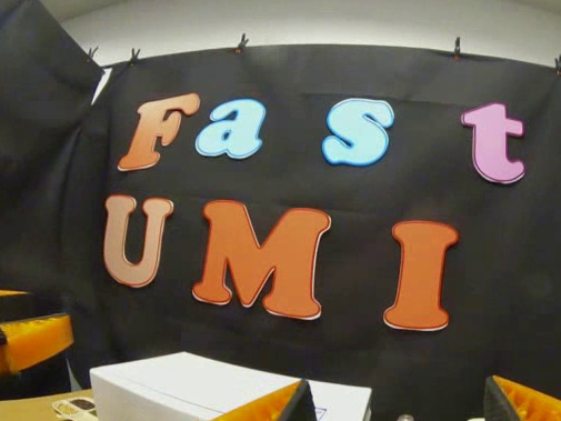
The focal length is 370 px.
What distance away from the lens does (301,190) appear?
2.869 ft

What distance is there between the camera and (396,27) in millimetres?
1549

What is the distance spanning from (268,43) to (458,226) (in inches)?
36.13

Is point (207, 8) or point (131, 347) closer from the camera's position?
point (131, 347)

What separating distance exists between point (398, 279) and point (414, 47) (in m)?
0.816

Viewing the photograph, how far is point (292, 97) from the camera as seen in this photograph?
98.4 centimetres

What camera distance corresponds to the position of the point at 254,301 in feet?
2.738

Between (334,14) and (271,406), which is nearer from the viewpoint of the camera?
(271,406)

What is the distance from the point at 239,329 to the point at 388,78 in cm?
87.2

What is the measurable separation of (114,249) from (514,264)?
1.101 metres

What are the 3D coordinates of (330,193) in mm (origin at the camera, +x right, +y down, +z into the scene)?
(121, -46, 850)

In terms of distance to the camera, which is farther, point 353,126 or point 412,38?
point 412,38

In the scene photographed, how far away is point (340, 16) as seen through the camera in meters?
1.642

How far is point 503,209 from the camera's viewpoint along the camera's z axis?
0.722 metres

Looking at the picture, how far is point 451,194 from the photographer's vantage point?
768mm

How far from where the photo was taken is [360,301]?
0.762 meters

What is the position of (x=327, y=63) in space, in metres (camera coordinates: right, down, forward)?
(0.113, -0.514, 1.003)

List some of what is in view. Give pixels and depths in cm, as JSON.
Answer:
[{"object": "microwave", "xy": [184, 394], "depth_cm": 45.7}]
